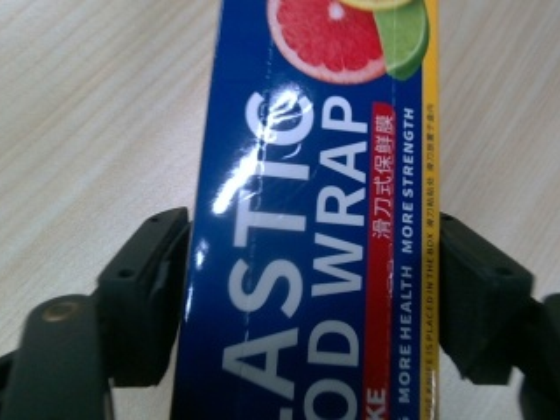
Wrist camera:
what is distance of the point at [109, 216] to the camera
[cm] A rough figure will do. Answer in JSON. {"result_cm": 12}
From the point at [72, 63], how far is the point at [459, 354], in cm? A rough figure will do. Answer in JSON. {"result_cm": 14}
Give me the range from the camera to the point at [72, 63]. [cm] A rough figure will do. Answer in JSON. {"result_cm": 12}
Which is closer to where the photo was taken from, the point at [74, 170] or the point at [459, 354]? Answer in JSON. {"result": "point at [459, 354]"}
